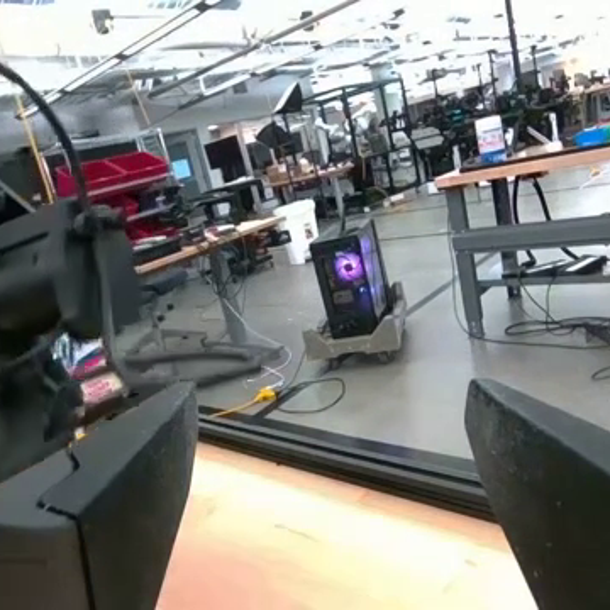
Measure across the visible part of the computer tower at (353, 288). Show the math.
Real span: about 48.6 cm
Edge pixels: (342, 234), (364, 335)
Span in the image = sqrt((364 - 342)^2 + (335 - 234)^2) = 103 px
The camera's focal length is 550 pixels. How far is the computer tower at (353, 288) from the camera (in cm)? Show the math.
Depth = focal length * real span / span in the image = 550 * 48.6 / 103 = 259.5 cm
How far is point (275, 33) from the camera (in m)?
4.705
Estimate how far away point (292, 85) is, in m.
4.635
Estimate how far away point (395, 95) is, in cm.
484.0
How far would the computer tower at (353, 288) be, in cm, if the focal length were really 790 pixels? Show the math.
Depth = focal length * real span / span in the image = 790 * 48.6 / 103 = 372.8 cm
